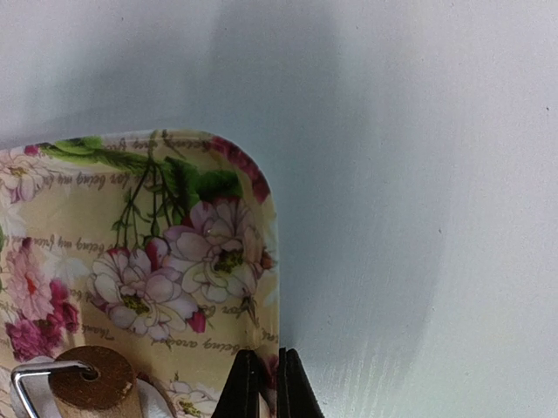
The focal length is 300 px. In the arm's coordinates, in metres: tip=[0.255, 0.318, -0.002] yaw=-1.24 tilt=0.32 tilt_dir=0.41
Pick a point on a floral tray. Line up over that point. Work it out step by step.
Floral tray: pixel (138, 235)
Spot straight below the gripper: (279, 359)
Error right in the picture ≈ -0.044 m
Error up in the picture ≈ 0.044 m
Picture right, in the arm's axes = (cos(yaw), sin(yaw)) = (cos(-1.24), sin(-1.24)) = (0.325, -0.946)
Picture up, in the arm's axes = (-sin(yaw), cos(yaw)) = (0.946, 0.325)
Move = error right × picture right + error up × picture up = -0.044 × (0.325, -0.946) + 0.044 × (0.946, 0.325) = (0.027, 0.056) m
Target = tip + move = (0.255, 0.318) + (0.027, 0.056) = (0.282, 0.374) m
Distance to move = √(0.027² + 0.056²) = 0.062 m
Lined up already (within 0.02 m)? 0.062 ≥ 0.02, so no
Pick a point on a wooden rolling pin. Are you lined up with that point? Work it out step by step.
Wooden rolling pin: pixel (109, 395)
Spot straight below the gripper: (279, 359)
Error right in the picture ≈ -0.056 m
Error up in the picture ≈ -0.008 m
Picture right, in the arm's axes = (cos(yaw), sin(yaw)) = (cos(-1.24), sin(-1.24)) = (0.325, -0.946)
Picture up, in the arm's axes = (-sin(yaw), cos(yaw)) = (0.946, 0.325)
Move = error right × picture right + error up × picture up = -0.056 × (0.325, -0.946) + (-0.008) × (0.946, 0.325) = (-0.026, 0.050) m
Target = tip + move = (0.255, 0.318) + (-0.026, 0.050) = (0.229, 0.368) m
Distance to move = √((-0.026)² + 0.050²) = 0.056 m
Lined up (within 0.02 m)? 0.056 ≥ 0.02, so no
